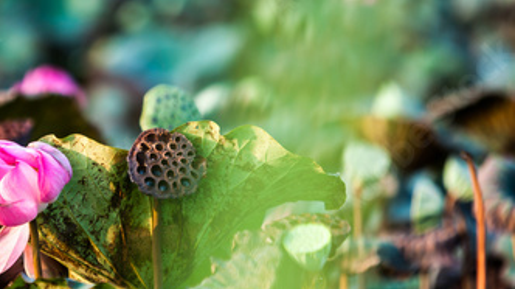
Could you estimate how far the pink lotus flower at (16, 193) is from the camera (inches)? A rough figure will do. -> 54 inches
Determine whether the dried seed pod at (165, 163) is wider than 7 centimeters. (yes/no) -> Yes
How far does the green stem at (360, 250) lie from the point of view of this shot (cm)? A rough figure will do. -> 202 centimeters
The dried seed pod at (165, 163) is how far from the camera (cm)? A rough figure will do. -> 143 centimeters
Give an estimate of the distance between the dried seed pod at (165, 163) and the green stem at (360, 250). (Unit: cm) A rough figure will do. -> 70 centimeters
